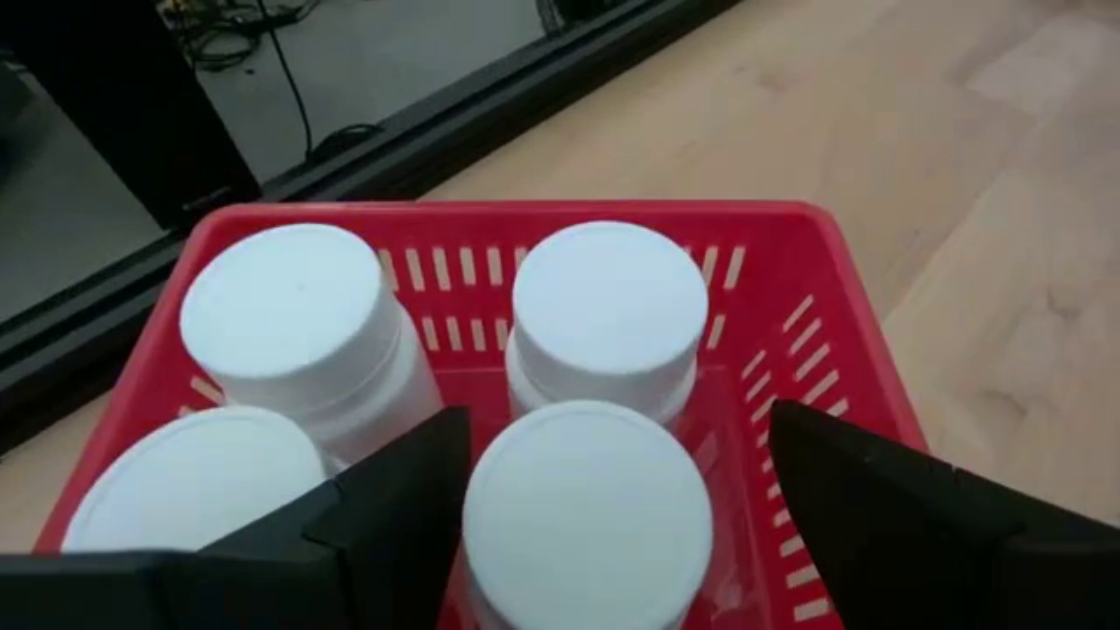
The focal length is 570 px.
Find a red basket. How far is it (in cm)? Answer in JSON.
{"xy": [791, 347], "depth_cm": 14.6}
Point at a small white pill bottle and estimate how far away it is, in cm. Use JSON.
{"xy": [298, 329], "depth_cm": 9.8}
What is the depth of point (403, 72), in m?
1.89
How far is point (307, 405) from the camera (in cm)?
9.8
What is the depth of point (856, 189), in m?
0.23
